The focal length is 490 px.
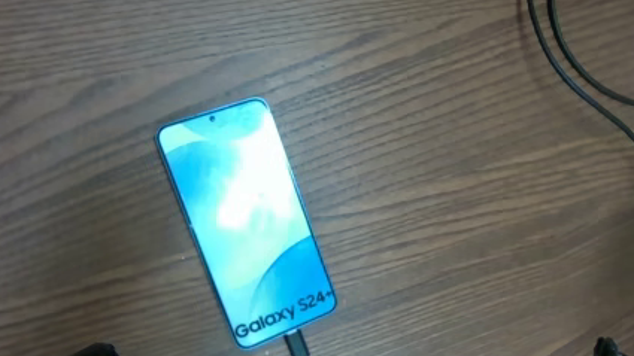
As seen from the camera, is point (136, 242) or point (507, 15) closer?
point (136, 242)

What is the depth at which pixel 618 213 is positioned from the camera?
41.1cm

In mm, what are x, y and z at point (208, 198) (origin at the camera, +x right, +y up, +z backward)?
(-70, -14, -323)

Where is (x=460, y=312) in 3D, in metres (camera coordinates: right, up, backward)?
(0.114, -0.106, -0.371)

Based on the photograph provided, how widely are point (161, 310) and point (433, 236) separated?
0.658ft

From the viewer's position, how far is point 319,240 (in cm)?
34.7

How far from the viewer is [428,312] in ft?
1.198

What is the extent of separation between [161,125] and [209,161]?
0.038 metres

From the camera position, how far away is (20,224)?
305 millimetres

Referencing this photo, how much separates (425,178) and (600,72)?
7.72 inches

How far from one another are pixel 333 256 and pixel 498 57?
0.689 feet

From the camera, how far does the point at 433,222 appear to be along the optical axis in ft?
1.208

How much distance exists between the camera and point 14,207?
0.305 m

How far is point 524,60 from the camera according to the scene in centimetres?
39.2

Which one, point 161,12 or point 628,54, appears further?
point 628,54

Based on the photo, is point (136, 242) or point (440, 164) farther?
point (440, 164)

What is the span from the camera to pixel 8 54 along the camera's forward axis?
308 mm

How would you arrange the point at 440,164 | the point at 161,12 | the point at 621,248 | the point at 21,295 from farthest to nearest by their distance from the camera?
the point at 621,248, the point at 440,164, the point at 161,12, the point at 21,295

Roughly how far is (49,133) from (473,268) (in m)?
0.311

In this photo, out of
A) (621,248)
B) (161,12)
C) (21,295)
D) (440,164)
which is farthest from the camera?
(621,248)

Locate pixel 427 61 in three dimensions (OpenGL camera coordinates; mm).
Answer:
(85, 89, -372)

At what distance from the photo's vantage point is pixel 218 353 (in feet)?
1.077

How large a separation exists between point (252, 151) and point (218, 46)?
2.92 inches
